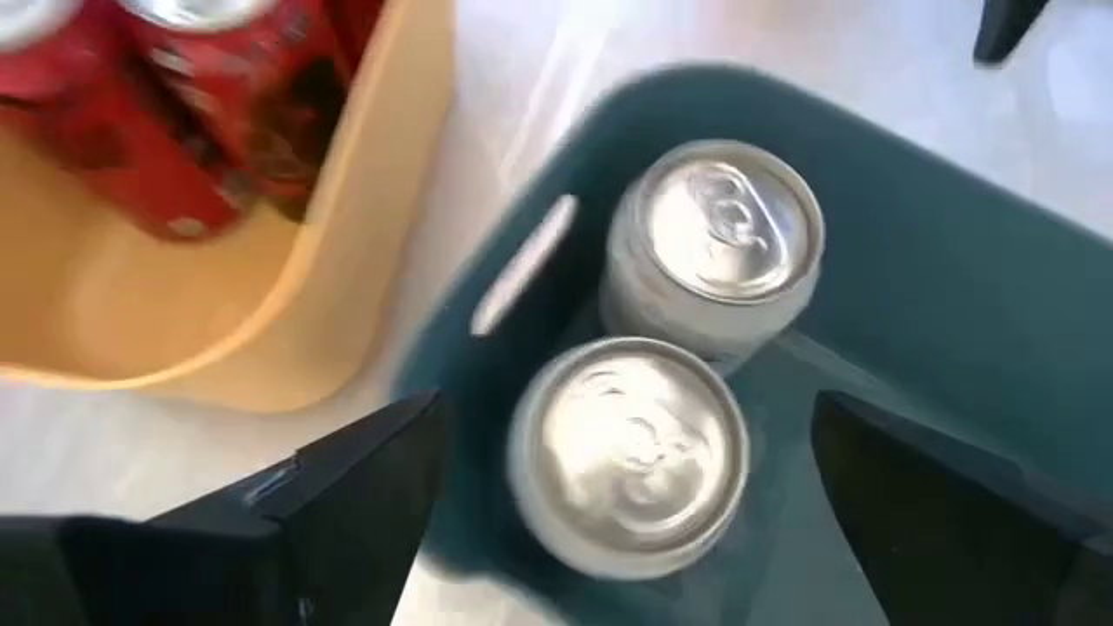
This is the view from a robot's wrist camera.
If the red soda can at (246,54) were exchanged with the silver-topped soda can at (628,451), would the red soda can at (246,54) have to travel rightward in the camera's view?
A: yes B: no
A
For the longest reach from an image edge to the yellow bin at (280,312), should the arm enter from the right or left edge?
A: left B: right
B
